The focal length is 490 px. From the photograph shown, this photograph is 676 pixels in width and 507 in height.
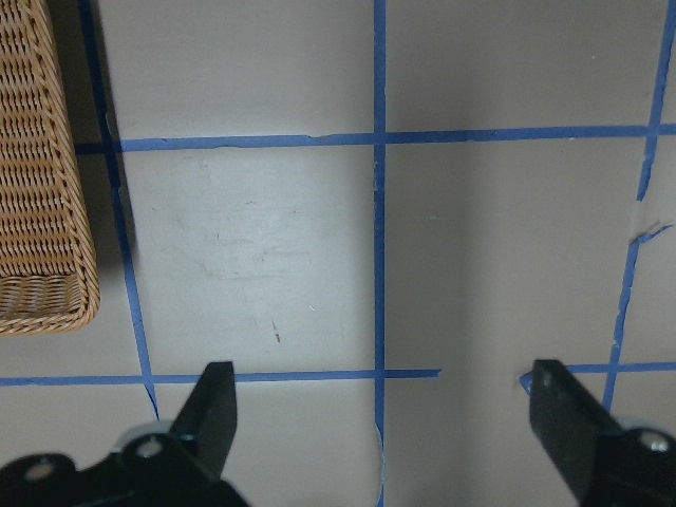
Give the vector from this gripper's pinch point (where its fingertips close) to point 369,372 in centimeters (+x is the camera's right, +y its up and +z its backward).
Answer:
(1.1, -8.4, -34.4)

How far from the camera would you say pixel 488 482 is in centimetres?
54.8

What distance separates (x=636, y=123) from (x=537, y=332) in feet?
0.692

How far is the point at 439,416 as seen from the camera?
521mm

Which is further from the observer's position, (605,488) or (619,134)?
(619,134)

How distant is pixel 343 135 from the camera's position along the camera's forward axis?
0.430 meters

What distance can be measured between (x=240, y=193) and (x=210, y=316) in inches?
5.00

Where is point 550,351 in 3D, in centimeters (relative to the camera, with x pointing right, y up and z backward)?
(20.5, -10.0, -49.7)

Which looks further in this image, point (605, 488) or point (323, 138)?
point (323, 138)

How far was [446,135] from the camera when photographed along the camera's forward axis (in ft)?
1.411

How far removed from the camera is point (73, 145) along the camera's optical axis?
1.298 ft

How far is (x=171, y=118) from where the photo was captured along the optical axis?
42.5 centimetres

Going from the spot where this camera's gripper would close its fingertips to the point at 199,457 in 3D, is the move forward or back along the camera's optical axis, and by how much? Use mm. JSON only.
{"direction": "back", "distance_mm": 51}

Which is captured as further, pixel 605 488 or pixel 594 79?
pixel 594 79

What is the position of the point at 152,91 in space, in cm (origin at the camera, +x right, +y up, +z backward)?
(-16.4, 13.6, -41.7)

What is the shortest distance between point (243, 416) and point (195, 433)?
43.9 centimetres

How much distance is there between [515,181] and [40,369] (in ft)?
1.646

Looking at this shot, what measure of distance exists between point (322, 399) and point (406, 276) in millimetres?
160

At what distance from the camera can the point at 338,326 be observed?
488mm

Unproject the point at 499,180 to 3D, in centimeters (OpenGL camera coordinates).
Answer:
(13.6, 6.4, -44.2)

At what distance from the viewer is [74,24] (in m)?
0.401

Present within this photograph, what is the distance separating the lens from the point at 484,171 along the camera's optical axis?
0.440 m

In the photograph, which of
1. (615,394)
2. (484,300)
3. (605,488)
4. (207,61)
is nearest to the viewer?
(605,488)

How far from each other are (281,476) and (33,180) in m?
0.387

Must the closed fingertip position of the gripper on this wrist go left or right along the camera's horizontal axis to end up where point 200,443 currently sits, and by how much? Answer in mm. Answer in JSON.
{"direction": "left", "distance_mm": 44}

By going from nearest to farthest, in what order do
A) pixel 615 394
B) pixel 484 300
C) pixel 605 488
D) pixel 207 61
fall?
pixel 605 488 < pixel 207 61 < pixel 484 300 < pixel 615 394

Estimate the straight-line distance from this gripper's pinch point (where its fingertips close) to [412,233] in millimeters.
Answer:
308
